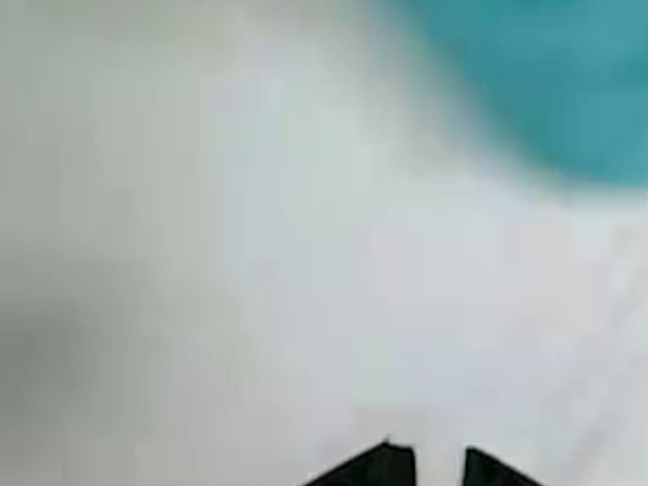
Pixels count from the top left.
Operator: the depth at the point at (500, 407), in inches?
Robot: 7.7in
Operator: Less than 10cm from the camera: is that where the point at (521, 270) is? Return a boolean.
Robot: false
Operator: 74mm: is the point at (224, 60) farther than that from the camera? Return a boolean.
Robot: true
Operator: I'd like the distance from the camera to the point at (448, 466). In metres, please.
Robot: 0.201m
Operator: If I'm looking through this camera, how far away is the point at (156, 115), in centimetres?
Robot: 18.6cm
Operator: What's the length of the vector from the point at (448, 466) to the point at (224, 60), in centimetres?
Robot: 8.7cm
